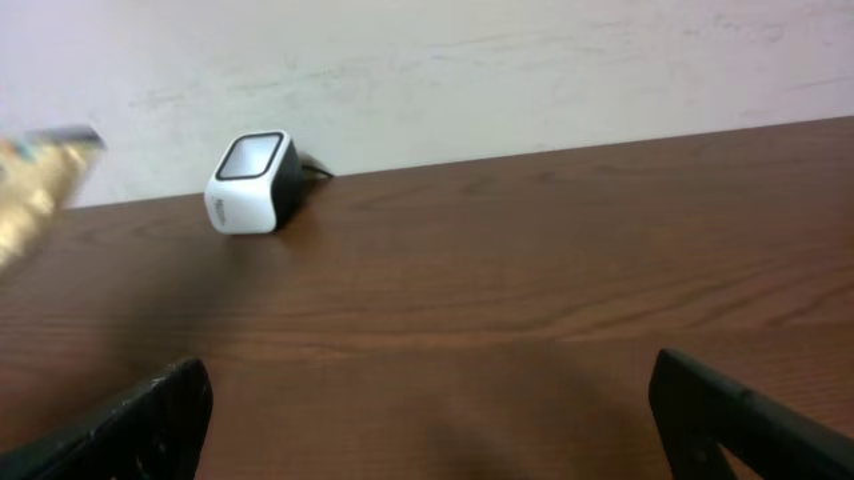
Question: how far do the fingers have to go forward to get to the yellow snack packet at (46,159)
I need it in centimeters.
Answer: around 17.5 cm

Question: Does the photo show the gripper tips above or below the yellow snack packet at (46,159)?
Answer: below

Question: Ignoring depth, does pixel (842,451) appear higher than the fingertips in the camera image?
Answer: no

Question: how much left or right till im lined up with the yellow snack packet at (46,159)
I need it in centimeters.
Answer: left 22.3 cm

